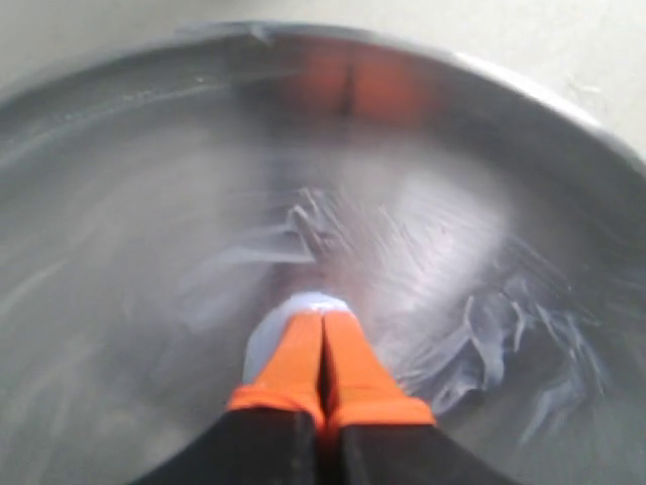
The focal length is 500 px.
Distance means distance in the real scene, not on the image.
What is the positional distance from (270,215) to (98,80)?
0.05 metres

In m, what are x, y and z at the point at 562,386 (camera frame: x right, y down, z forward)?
(0.059, 0.041, 0.123)

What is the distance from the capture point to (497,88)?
0.12 metres

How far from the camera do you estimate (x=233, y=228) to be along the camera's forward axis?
4.62 inches

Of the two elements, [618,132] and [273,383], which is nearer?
[273,383]

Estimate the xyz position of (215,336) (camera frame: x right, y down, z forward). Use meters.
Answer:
(-0.025, 0.028, 0.118)

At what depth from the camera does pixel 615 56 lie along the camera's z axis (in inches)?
4.94

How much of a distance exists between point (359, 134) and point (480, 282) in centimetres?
4.6

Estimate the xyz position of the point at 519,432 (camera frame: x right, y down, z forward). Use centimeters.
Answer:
(4.8, 5.2, 12.2)

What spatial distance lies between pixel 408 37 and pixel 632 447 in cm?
11.4

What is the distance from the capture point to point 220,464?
61 mm

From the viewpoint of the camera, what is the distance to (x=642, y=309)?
12.1cm

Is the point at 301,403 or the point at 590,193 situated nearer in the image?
the point at 301,403

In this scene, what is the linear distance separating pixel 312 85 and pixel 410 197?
0.117 feet

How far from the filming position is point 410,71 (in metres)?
0.12

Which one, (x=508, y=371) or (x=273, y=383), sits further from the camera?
(x=508, y=371)

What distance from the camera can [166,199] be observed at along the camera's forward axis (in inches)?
4.57

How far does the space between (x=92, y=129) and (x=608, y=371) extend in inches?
5.32

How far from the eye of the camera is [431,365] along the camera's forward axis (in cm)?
12.1

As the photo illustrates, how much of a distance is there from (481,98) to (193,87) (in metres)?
0.07

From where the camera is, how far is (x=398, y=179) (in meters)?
0.12
